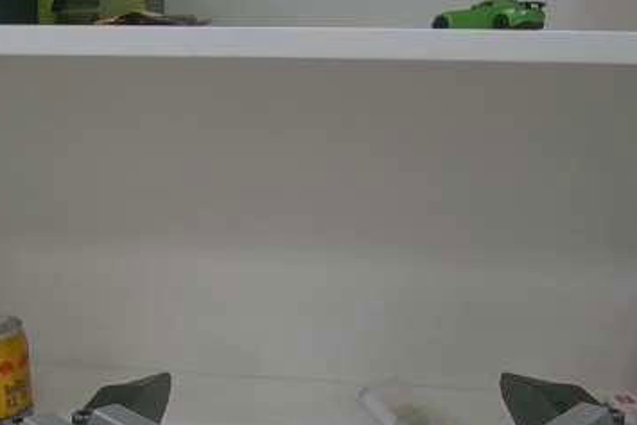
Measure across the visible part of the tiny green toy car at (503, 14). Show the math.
Real span ~ 7.6 cm
Edge pixels: (438, 14), (546, 14)
Span in pixels = 546 - 438 = 108 px
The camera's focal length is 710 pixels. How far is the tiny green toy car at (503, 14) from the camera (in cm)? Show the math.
Distance = focal length * real span / span in pixels = 710 * 7.6 / 108 = 50.0 cm
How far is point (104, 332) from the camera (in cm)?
75.0
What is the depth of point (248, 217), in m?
0.704
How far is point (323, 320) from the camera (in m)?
0.721
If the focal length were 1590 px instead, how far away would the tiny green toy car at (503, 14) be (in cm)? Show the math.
Distance = focal length * real span / span in pixels = 1590 * 7.6 / 108 = 111.9 cm
